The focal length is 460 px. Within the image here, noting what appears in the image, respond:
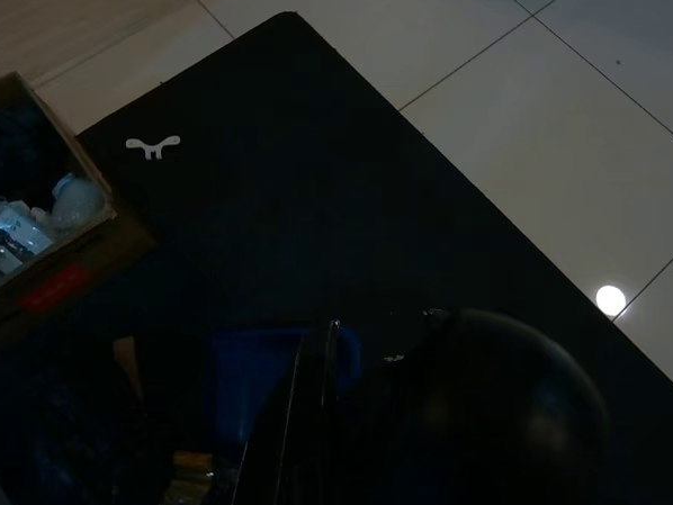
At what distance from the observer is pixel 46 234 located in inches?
29.59

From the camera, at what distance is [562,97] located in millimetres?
1060

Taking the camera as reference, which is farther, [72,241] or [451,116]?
[451,116]

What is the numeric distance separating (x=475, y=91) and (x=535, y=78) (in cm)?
16.0

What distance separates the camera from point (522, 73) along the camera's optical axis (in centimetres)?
108.5

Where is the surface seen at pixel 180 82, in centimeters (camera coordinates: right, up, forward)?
(-34.9, 38.1, 102.1)

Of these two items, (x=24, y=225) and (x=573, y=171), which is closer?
(x=24, y=225)

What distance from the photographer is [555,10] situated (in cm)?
117.0

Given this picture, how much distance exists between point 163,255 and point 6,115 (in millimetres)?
347

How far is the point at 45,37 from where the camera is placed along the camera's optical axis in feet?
3.48

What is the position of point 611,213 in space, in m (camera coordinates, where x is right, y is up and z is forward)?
(0.579, 0.083, 0.942)

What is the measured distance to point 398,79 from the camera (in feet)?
3.49

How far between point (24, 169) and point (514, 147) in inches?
38.30

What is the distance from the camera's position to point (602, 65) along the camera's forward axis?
3.600 ft

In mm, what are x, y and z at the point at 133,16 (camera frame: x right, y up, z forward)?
(-491, 571, 1098)

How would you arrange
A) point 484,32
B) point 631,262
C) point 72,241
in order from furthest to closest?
point 484,32, point 631,262, point 72,241

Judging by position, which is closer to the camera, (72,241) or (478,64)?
(72,241)

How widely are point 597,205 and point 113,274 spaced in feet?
3.20

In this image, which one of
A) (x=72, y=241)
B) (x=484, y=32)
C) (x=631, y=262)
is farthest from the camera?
(x=484, y=32)

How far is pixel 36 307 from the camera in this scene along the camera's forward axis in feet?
2.48

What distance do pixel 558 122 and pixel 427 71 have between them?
1.074ft

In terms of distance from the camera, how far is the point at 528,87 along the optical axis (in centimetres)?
107.0

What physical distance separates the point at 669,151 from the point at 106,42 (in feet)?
4.32
